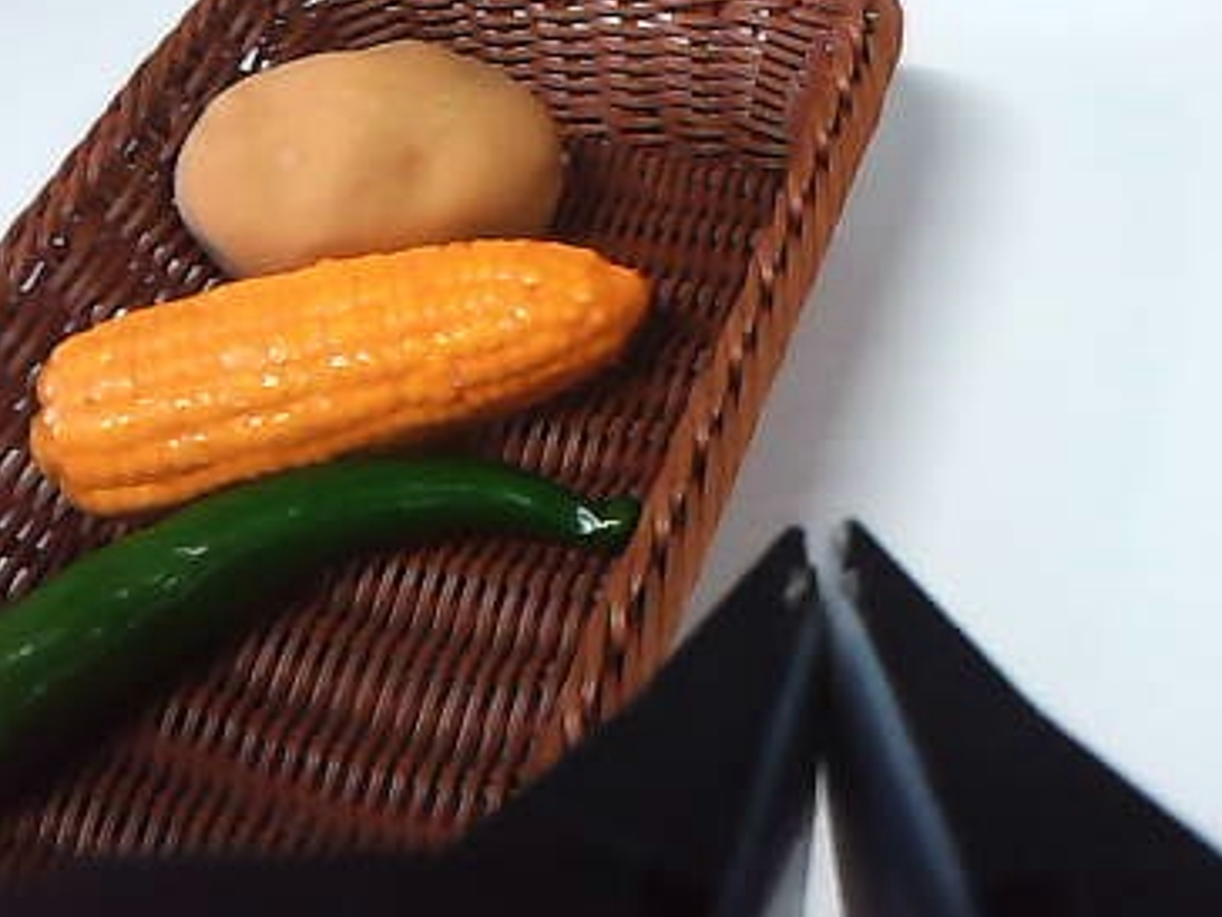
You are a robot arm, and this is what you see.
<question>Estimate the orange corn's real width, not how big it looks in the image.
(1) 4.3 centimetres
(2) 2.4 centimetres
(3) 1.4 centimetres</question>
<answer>1</answer>
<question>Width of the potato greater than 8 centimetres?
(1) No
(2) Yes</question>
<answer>1</answer>
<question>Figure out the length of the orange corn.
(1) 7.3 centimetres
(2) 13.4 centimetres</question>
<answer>2</answer>
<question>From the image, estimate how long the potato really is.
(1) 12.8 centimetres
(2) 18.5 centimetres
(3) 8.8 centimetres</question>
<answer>3</answer>
